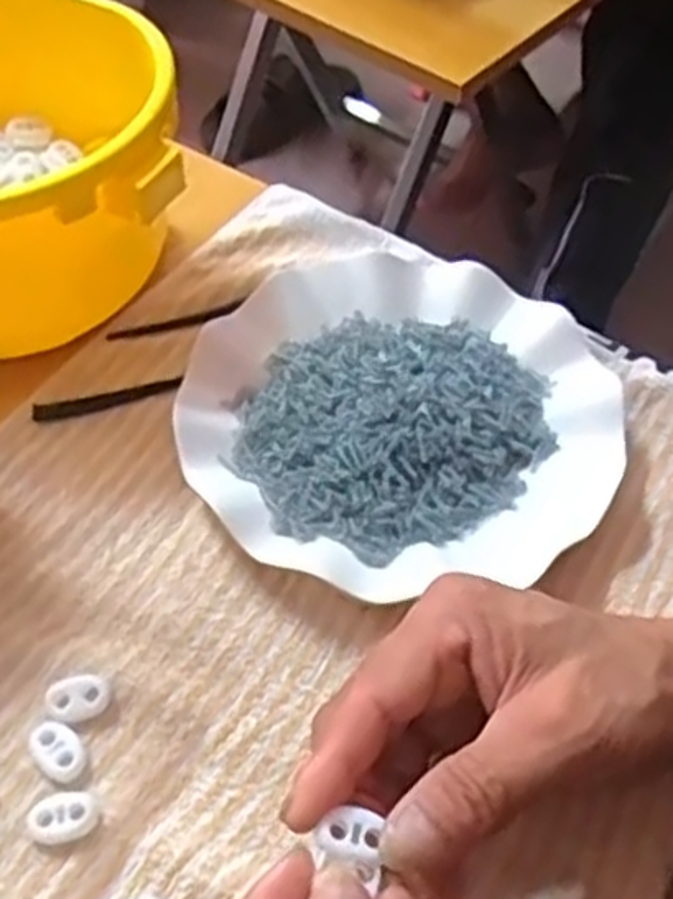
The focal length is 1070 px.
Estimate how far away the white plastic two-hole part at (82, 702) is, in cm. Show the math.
Opposite edges: (43, 699), (111, 699)
Physical span ~ 2.4 cm
Apparent span = 111 - 43 = 68 px
Distance = focal length * physical span / apparent span = 1070 * 2.4 / 68 = 37.8 cm
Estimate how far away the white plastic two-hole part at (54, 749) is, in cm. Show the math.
Opposite edges: (57, 721), (57, 784)
Physical span ~ 2.1 cm
Apparent span = 784 - 721 = 63 px
Distance = focal length * physical span / apparent span = 1070 * 2.1 / 63 = 35.7 cm
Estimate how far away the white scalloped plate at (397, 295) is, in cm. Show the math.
Opposite edges: (171, 425), (623, 425)
Physical span ~ 19.3 cm
Apparent span = 623 - 171 = 452 px
Distance = focal length * physical span / apparent span = 1070 * 19.3 / 452 = 45.7 cm
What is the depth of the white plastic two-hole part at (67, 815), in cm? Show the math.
Opposite edges: (26, 818), (99, 818)
Physical span ~ 2.4 cm
Apparent span = 99 - 26 = 73 px
Distance = focal length * physical span / apparent span = 1070 * 2.4 / 73 = 35.2 cm
